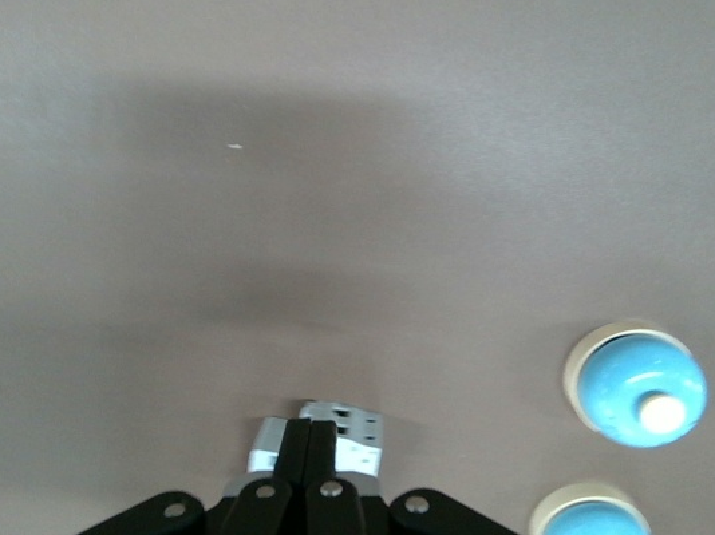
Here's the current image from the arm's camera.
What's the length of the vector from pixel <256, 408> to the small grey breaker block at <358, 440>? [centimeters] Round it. about 7cm
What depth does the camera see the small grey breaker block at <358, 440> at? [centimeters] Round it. about 28cm
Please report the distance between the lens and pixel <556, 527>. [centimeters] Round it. about 30cm
